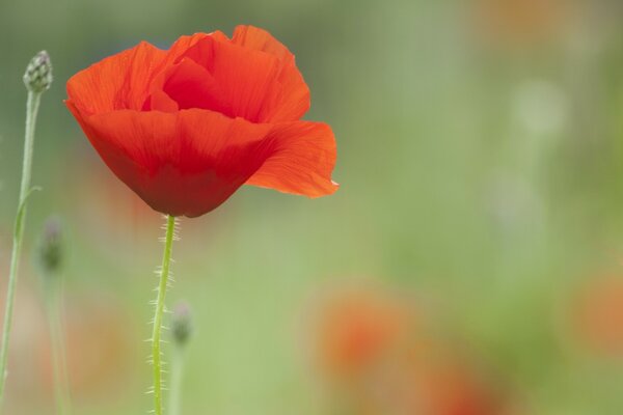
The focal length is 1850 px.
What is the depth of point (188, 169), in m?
0.48
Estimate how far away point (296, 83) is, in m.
0.49
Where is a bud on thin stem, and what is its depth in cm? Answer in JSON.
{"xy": [38, 73], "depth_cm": 47.5}
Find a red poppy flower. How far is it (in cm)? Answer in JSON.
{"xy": [205, 121], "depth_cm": 47.4}
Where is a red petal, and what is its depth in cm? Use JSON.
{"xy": [178, 155], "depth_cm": 48.0}
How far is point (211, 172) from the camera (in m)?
0.48
